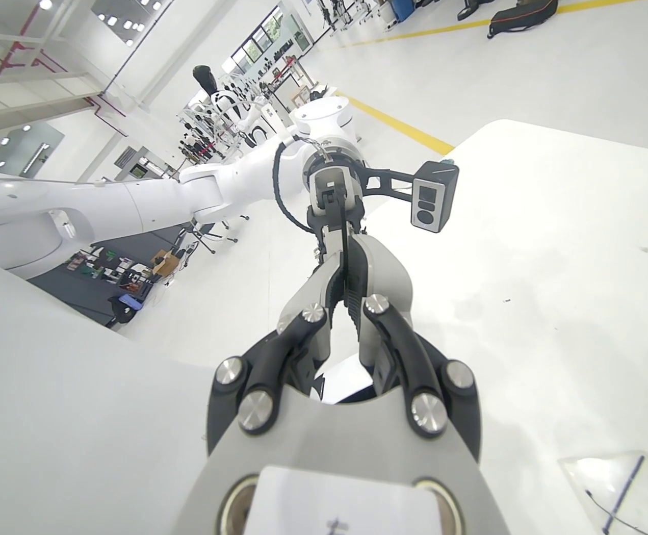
[request] So how much further back is the spot at pixel x=120, y=157 than the spot at pixel x=403, y=399, then?
[reply] The spot at pixel x=120, y=157 is 590 centimetres farther back.
[request] Looking at this photo, what's the depth of the spot at pixel x=141, y=338?
[reply] Maybe 360 centimetres.
[request] How much distance separates the camera from the spot at pixel x=436, y=43?
[reply] The depth is 256 centimetres.
[request] I'd like the distance from the camera to the spot at pixel x=419, y=305.
[reply] Approximately 51 centimetres.
[request] Estimate how far from the lens the spot at pixel x=494, y=247 is.
[reply] It's about 46 centimetres away.
[request] How much distance separates the camera from the spot at pixel x=136, y=514?
[reply] Roughly 24 centimetres from the viewpoint.
[request] Give an estimate of the distance between the spot at pixel x=136, y=514 and the spot at pixel x=403, y=399.
[reply] Somewhere around 32 centimetres.
[request] The spot at pixel x=419, y=305 is how far from the spot at pixel x=141, y=338?
[reply] Around 426 centimetres, point to point.
